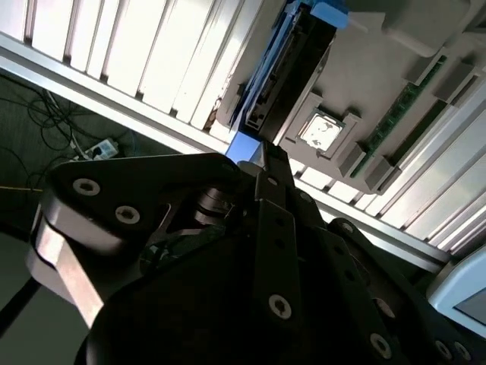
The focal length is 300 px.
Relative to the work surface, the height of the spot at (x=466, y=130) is zero millimetres.
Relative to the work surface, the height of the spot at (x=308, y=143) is twenty millimetres.
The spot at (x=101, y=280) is two hundred seventy-one millimetres above the work surface.
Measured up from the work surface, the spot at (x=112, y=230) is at two hundred sixty-five millimetres.
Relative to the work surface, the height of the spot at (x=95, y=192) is two hundred fifty-six millimetres.
